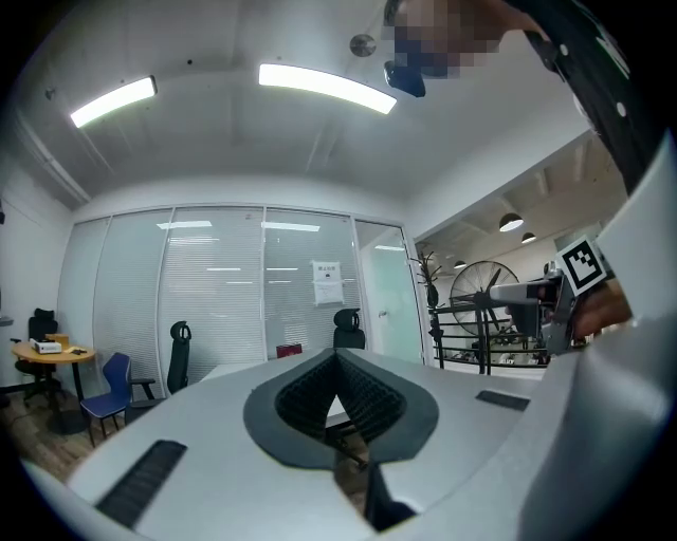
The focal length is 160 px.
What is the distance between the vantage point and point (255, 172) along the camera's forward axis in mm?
1781

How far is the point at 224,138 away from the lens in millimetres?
1697

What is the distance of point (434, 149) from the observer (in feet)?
6.474

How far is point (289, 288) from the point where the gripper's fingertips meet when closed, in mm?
1538

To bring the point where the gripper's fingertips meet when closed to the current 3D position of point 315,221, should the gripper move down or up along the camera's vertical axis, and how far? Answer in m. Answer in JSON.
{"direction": "up", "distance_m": 0.655}

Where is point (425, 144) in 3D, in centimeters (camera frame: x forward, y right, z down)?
(201.7, 146.3, -208.2)

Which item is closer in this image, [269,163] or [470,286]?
[470,286]

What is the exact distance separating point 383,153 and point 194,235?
300.5 cm

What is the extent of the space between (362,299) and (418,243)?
1569 millimetres

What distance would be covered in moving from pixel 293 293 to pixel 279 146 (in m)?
2.275

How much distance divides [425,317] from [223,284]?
254.1cm

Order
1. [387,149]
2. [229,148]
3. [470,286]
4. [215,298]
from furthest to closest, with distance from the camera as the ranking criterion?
[387,149]
[229,148]
[470,286]
[215,298]

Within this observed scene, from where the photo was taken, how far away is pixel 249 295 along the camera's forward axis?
1.405m

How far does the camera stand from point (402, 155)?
231.7cm

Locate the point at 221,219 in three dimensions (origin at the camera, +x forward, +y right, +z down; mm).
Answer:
(1490, -1273, -562)

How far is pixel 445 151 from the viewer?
5.984ft

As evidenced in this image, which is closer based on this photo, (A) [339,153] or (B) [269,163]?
(B) [269,163]

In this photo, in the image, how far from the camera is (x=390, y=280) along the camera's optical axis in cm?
213.3

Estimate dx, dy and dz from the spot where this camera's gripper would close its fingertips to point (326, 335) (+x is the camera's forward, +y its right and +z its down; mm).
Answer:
(1447, -118, 619)

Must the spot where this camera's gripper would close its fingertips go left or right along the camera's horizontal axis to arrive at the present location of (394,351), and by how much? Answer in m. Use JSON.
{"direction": "right", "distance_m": 0.740}

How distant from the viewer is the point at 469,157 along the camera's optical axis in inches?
60.26

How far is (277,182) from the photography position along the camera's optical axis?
185.8 cm

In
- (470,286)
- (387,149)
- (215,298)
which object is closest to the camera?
(215,298)

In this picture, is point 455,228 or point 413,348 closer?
point 413,348

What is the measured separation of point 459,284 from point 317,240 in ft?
5.658

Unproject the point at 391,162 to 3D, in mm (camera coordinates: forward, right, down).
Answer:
(2457, 986, -1944)

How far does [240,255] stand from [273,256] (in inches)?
13.31
